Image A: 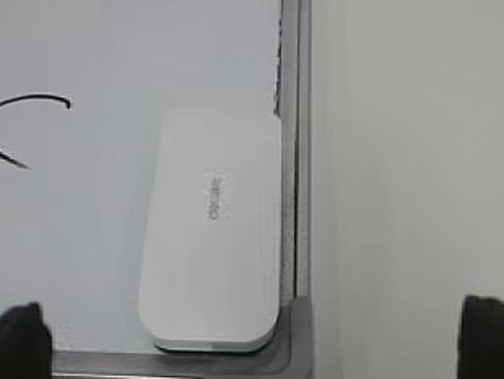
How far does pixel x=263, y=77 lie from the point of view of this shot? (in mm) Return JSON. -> {"answer_mm": 464}
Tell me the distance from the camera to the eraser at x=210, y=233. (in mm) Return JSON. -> {"answer_mm": 384}
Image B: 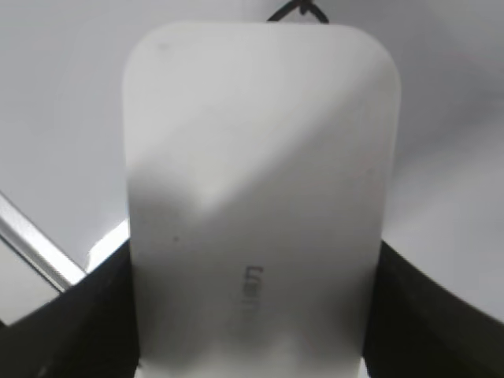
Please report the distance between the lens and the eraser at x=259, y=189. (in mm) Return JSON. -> {"answer_mm": 86}
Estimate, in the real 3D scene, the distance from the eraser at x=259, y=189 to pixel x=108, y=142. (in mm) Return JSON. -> {"answer_mm": 165}
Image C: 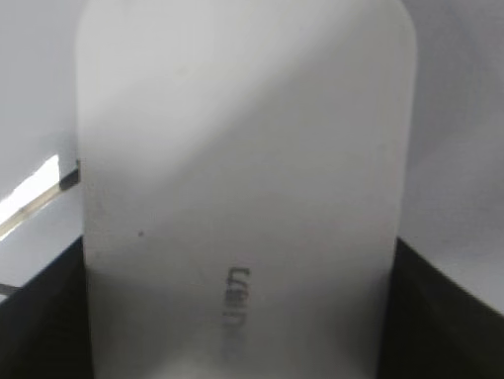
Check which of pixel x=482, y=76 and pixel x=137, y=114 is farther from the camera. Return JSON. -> {"answer": "pixel x=482, y=76"}
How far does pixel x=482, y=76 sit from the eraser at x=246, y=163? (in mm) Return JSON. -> {"answer_mm": 90}
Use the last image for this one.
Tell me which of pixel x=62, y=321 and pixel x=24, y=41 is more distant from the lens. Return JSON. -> {"answer": "pixel x=24, y=41"}
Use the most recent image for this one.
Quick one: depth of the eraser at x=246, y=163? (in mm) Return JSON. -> {"answer_mm": 87}
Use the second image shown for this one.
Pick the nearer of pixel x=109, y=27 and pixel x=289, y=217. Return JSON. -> {"answer": "pixel x=289, y=217"}
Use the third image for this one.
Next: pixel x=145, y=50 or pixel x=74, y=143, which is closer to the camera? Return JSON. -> {"answer": "pixel x=145, y=50"}
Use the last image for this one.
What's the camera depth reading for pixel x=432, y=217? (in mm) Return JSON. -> {"answer_mm": 156}
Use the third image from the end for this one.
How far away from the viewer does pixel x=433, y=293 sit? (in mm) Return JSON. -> {"answer_mm": 380}
